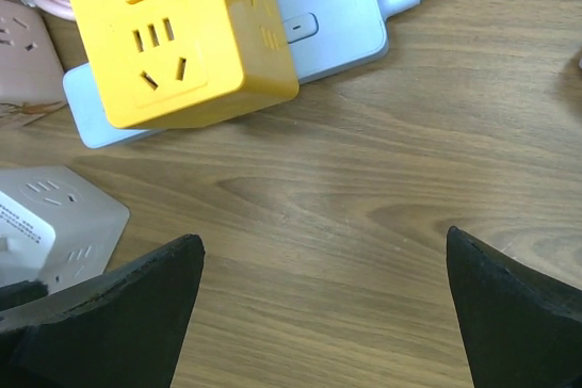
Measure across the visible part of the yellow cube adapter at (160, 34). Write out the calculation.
True span: about 7.7 cm
Edge pixels: (87, 57), (275, 0)
Span in the image = sqrt((275 - 87)^2 + (57 - 0)^2) = 196 px
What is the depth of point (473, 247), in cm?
12.3
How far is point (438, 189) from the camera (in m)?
0.221
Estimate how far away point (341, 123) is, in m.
0.225
